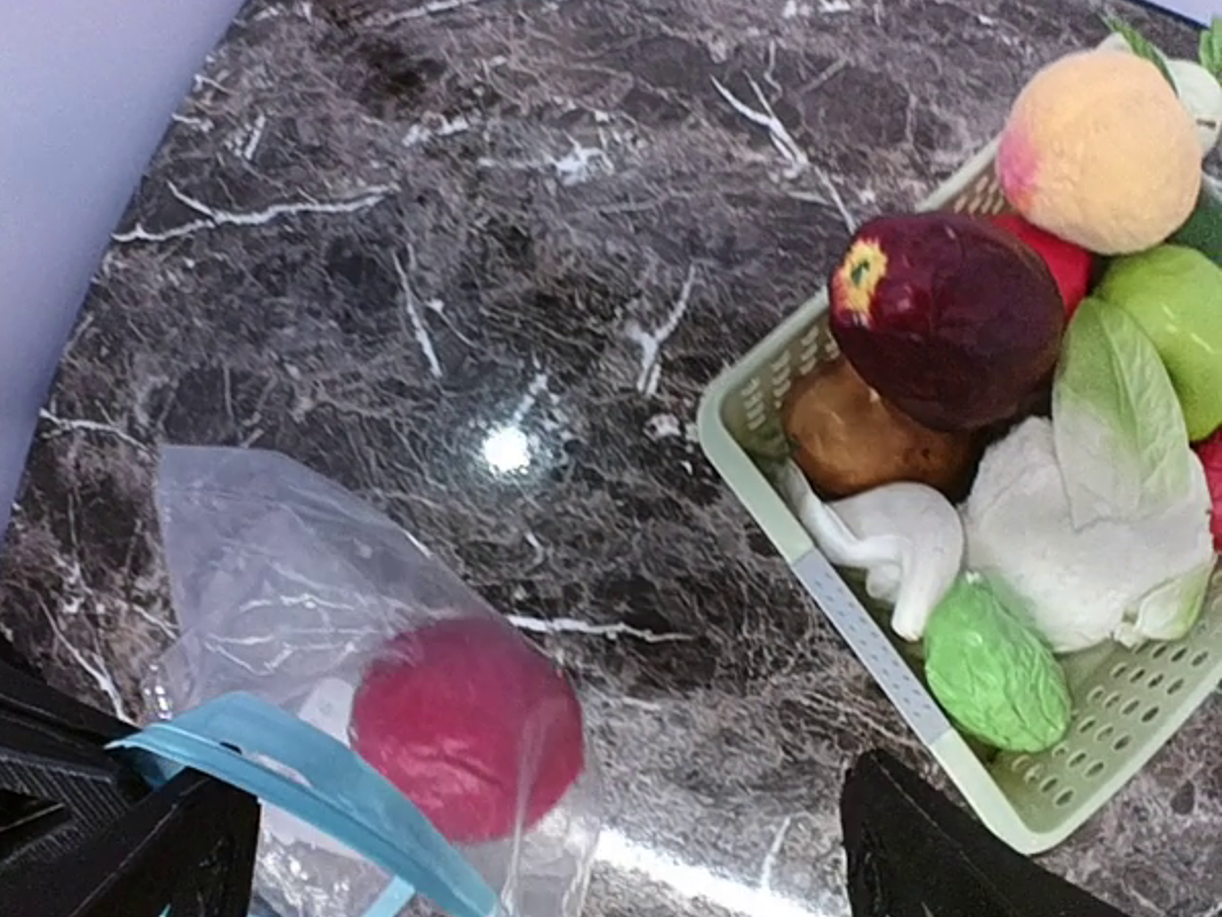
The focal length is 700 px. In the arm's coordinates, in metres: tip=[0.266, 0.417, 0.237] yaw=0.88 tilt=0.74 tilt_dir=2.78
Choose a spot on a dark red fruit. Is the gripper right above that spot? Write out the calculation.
Dark red fruit: at (946, 308)
Where the gripper would land: (696, 671)
Error right in the image: about 0.092 m
Error up in the image: about 0.106 m
Image right, in the arm's axes = (cos(yaw), sin(yaw)) = (cos(0.88), sin(0.88)) = (0.637, 0.771)
Image up, in the arm's axes = (-sin(yaw), cos(yaw)) = (-0.771, 0.637)
Move = error right * image right + error up * image up = 0.092 * (0.637, 0.771) + 0.106 * (-0.771, 0.637) = (-0.023, 0.138) m
Goal = tip + move = (0.266, 0.417) + (-0.023, 0.138) = (0.243, 0.555) m
Distance to move = sqrt((-0.023)^2 + 0.138^2) = 0.140 m
Lined up (within 0.02 m)? 0.140 >= 0.02, so no
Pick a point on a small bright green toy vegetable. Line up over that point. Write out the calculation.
Small bright green toy vegetable: at (997, 680)
Where the gripper would land: (696, 671)
Error right in the image: about 0.105 m
Error up in the image: about -0.001 m
Image right, in the arm's axes = (cos(yaw), sin(yaw)) = (cos(0.88), sin(0.88)) = (0.637, 0.771)
Image up, in the arm's axes = (-sin(yaw), cos(yaw)) = (-0.771, 0.637)
Move = error right * image right + error up * image up = 0.105 * (0.637, 0.771) + (-0.001) * (-0.771, 0.637) = (0.068, 0.080) m
Goal = tip + move = (0.266, 0.417) + (0.068, 0.080) = (0.334, 0.497) m
Distance to move = sqrt(0.068^2 + 0.080^2) = 0.105 m
Lined up before moving (within 0.02 m)? 0.105 >= 0.02, so no
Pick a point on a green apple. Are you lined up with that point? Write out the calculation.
Green apple: at (1137, 285)
Where the gripper would land: (696, 671)
Error right in the image: about 0.187 m
Error up in the image: about 0.127 m
Image right, in the arm's axes = (cos(yaw), sin(yaw)) = (cos(0.88), sin(0.88)) = (0.637, 0.771)
Image up, in the arm's axes = (-sin(yaw), cos(yaw)) = (-0.771, 0.637)
Move = error right * image right + error up * image up = 0.187 * (0.637, 0.771) + 0.127 * (-0.771, 0.637) = (0.021, 0.225) m
Goal = tip + move = (0.266, 0.417) + (0.021, 0.225) = (0.287, 0.642) m
Distance to move = sqrt(0.021^2 + 0.225^2) = 0.226 m
Lined up (within 0.02 m)? 0.226 >= 0.02, so no
